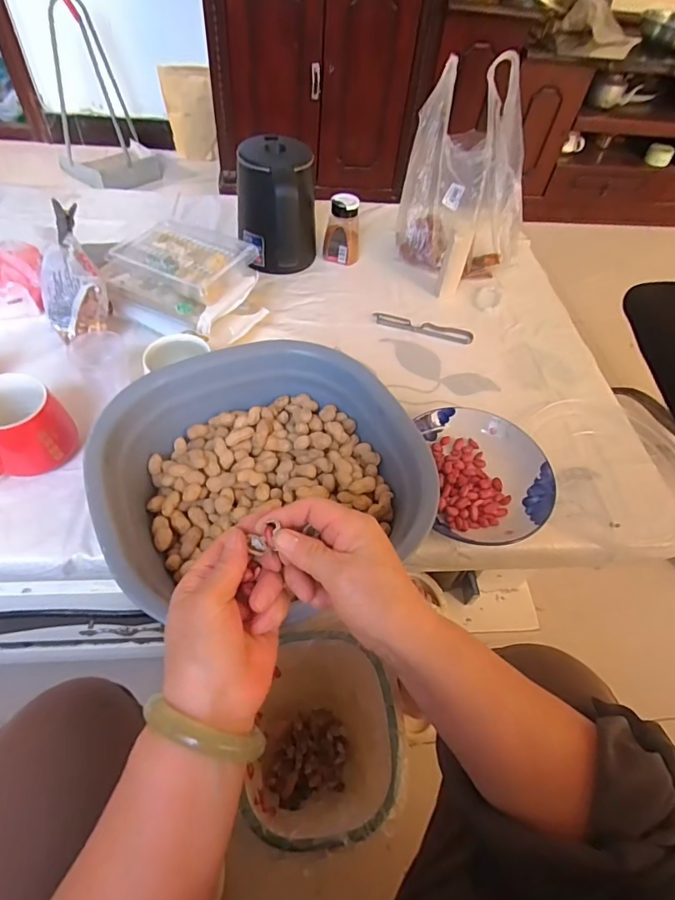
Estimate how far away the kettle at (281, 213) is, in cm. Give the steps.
Edge pixels: (272, 134), (276, 274)
Physical size: about 22.9 cm
Size in pixels = sqrt((276 - 272)^2 + (274 - 134)^2) = 140 px
Focal length: about 470 px
Distance from the camera = focal length * physical size / size in pixels = 470 * 22.9 / 140 = 76.9 cm
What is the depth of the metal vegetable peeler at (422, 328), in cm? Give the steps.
Edge pixels: (372, 315), (473, 340)
Physical size: about 16.7 cm
Size in pixels = sqrt((473 - 372)^2 + (340 - 315)^2) = 104 px
Distance from the camera = focal length * physical size / size in pixels = 470 * 16.7 / 104 = 75.5 cm
